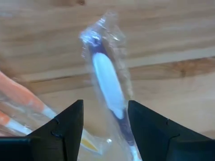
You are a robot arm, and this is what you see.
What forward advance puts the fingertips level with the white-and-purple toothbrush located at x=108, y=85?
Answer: 6 mm along the approach axis.
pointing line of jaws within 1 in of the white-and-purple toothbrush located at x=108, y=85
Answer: yes
